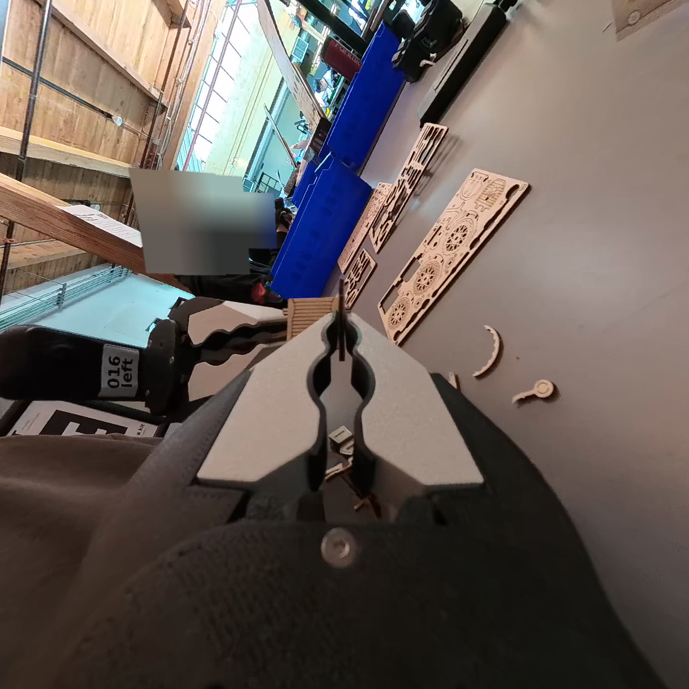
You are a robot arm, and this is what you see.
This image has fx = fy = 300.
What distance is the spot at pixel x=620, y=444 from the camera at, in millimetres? 117 millimetres
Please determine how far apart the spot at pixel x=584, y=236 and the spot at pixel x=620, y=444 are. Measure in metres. 0.109 metres
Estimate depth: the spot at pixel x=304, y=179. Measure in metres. 1.525 metres
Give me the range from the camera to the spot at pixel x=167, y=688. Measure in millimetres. 37 millimetres
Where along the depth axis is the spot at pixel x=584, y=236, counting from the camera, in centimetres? 16.2 centimetres
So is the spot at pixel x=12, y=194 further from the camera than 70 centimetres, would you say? yes
